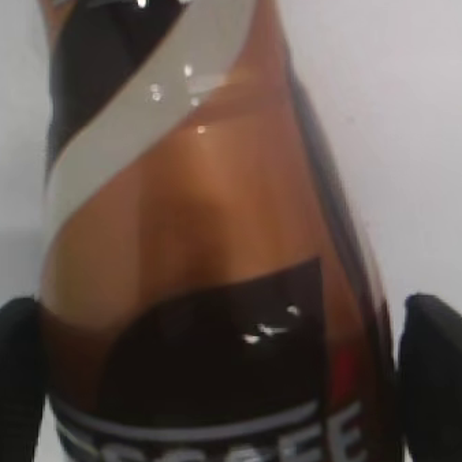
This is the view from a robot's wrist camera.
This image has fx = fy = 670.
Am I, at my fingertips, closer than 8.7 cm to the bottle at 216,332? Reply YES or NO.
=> YES.
